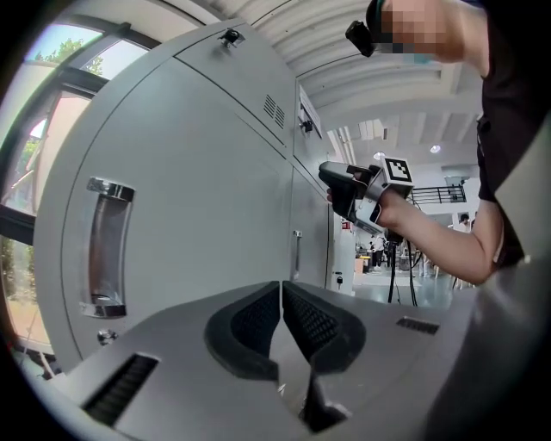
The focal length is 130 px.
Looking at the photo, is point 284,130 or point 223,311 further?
point 284,130

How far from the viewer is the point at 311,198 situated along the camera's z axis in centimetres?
36.4

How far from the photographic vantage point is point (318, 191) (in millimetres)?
420

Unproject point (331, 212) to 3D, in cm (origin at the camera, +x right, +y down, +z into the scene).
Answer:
(23.4, -3.2, 53.4)

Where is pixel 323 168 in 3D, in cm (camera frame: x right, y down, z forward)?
(9.9, -11.1, 26.1)

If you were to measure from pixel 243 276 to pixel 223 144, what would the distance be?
172 mm

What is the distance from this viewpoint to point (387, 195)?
0.20 m

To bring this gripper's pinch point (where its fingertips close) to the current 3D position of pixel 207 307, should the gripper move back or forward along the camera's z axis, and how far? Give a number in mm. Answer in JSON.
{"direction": "back", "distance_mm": 43}

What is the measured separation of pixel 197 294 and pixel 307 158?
1.330 feet

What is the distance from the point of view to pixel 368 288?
249.5cm

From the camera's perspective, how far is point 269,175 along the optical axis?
0.21m

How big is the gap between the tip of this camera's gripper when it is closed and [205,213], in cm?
10.4

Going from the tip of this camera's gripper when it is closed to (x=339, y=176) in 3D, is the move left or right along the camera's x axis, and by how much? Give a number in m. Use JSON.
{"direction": "right", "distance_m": 0.118}

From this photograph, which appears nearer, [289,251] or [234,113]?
[234,113]

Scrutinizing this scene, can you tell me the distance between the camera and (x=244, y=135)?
17.1 centimetres

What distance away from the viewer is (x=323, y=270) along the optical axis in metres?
0.43

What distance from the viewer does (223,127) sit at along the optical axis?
142 millimetres

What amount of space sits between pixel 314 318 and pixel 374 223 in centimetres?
21.7

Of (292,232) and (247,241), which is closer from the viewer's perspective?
(247,241)

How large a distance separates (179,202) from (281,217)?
0.17 m

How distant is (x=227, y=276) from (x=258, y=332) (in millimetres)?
81

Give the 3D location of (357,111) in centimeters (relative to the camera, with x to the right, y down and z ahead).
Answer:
(89.0, -120.4, 105.6)

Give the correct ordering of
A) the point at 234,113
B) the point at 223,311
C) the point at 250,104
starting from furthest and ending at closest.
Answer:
the point at 250,104
the point at 234,113
the point at 223,311

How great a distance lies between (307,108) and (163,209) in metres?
0.59

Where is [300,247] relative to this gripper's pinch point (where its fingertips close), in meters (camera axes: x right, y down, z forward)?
(0.043, 0.010, 0.179)

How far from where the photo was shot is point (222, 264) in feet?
0.45

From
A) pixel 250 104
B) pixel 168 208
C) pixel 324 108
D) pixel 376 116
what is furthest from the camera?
pixel 324 108
